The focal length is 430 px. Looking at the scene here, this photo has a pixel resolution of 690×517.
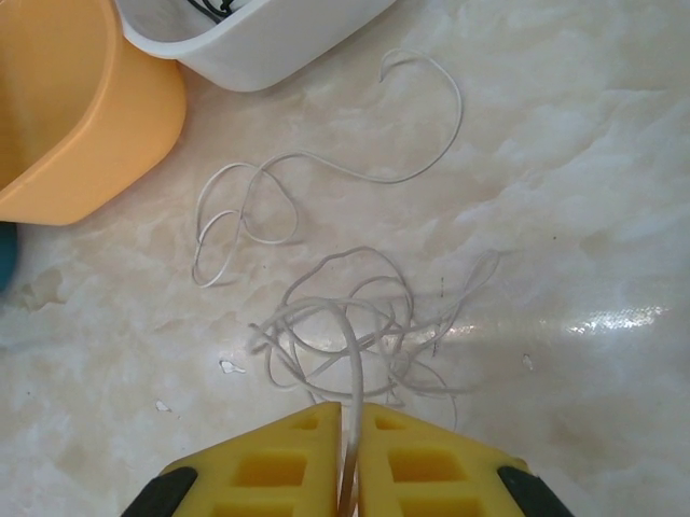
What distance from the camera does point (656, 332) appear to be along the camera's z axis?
0.169 meters

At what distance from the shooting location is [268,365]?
0.226 metres

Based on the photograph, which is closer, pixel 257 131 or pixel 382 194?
pixel 382 194

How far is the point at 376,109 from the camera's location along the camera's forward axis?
0.221m

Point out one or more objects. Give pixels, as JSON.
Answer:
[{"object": "knotted white cable", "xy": [355, 372]}]

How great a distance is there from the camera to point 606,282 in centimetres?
17.7

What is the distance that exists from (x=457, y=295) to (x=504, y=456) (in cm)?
13.3

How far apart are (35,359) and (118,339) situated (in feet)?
0.248

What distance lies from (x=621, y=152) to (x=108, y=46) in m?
0.235

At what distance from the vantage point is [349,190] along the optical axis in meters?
0.222

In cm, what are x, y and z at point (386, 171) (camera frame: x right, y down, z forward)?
(2.1, -4.6, 21.6)

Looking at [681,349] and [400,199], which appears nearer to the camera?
[681,349]

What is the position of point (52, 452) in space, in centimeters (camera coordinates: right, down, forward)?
(-19.0, 12.3, 27.1)

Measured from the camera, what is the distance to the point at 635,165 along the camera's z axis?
178 millimetres

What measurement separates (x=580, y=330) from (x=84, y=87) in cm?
33.8

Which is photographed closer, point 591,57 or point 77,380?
point 591,57

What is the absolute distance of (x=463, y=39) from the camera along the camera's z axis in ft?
0.688

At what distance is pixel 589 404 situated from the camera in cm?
17.5
